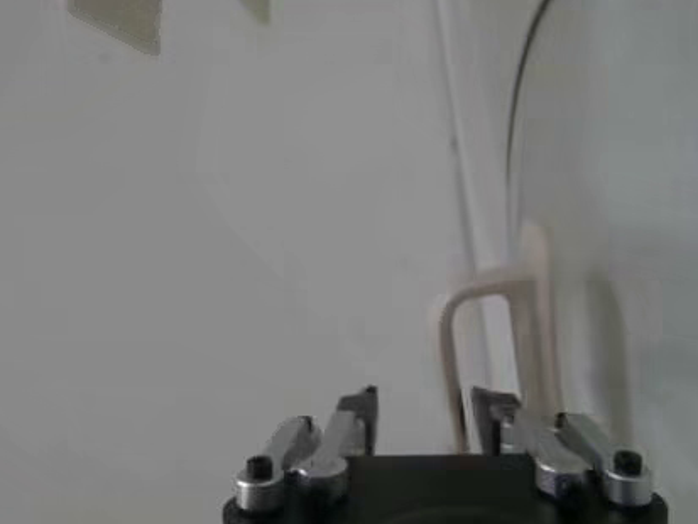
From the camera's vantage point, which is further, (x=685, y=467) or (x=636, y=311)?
(x=636, y=311)

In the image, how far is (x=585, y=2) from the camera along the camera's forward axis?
0.617 feet

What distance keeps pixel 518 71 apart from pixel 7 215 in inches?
20.04

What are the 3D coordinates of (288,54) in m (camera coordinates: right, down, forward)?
(-0.056, -0.195, 0.533)

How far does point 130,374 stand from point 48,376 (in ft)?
0.273

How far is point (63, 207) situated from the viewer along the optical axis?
1.843ft

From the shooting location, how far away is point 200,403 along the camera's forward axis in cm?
57.6

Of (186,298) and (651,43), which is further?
(186,298)

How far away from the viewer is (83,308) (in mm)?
572

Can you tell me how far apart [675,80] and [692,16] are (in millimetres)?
17

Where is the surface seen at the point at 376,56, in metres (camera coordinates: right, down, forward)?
(0.027, -0.193, 0.526)

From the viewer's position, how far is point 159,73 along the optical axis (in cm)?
54.3

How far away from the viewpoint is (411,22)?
0.520 m

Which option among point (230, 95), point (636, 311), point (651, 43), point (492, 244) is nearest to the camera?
point (651, 43)

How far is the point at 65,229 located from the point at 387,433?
14.88 inches

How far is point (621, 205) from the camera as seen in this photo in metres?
0.189

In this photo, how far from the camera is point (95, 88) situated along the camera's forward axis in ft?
1.798

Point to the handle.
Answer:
(494, 352)
